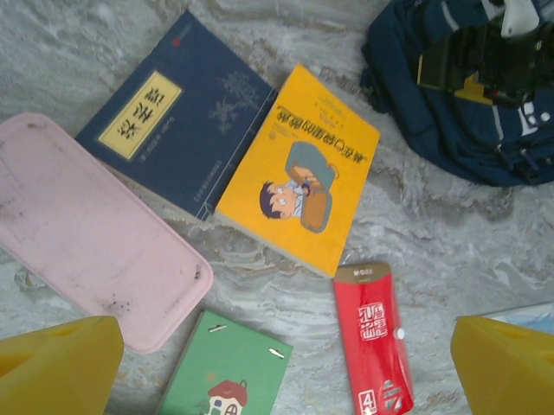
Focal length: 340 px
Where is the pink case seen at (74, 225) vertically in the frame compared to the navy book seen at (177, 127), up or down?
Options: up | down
down
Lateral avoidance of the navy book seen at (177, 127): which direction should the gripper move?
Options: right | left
right
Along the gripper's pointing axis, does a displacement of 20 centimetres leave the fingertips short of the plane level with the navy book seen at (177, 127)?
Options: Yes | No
Yes
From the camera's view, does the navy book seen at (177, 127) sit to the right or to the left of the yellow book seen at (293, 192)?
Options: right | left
left
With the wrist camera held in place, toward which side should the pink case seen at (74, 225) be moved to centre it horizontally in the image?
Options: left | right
right
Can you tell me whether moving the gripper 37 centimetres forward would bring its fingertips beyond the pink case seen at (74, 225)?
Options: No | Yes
Yes
